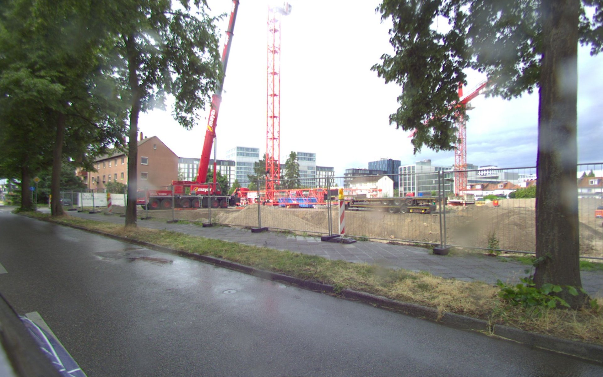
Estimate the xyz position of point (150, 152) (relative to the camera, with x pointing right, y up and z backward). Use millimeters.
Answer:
(-27501, 6327, -58939)

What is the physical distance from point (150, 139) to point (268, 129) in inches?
905

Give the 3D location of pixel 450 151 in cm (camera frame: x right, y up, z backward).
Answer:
(311, 70, -634)

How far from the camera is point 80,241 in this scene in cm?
1086

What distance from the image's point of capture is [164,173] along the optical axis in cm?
6074

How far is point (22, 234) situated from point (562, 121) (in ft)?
56.1

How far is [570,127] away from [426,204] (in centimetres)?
3130

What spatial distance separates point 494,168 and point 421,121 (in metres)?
2.16

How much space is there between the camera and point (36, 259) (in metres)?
7.41

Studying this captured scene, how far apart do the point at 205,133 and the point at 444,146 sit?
45380mm

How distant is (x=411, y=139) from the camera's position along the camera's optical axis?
6.77 meters

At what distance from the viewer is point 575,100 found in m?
3.70

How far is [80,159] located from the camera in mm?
30277

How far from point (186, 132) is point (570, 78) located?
51.8 ft

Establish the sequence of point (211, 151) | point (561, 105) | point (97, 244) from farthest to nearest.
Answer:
point (211, 151) > point (97, 244) > point (561, 105)

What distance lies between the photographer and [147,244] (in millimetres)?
9922

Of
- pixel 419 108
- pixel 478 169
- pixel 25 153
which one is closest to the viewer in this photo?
pixel 419 108

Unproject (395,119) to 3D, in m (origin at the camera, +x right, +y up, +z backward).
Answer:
(1.91, 1.28, -6.08)

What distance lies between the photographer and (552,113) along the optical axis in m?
3.79

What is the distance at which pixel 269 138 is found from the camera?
6640 cm

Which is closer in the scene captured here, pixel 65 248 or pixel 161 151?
pixel 65 248

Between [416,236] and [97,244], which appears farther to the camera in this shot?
[416,236]

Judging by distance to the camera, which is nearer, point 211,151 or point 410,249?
point 410,249
